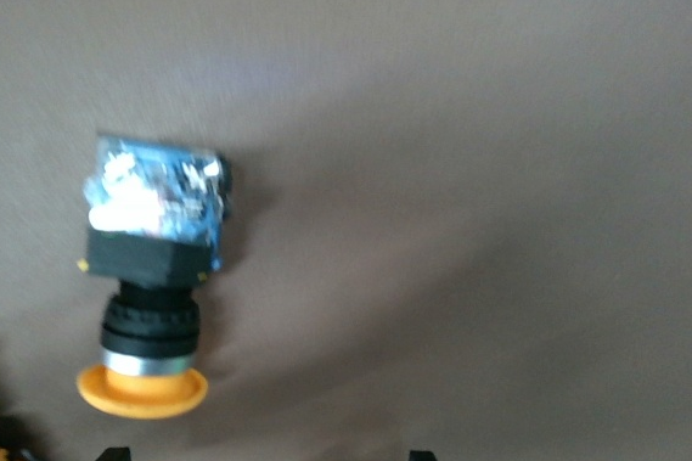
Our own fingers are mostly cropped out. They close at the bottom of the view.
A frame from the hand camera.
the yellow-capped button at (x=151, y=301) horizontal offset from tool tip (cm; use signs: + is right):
-3
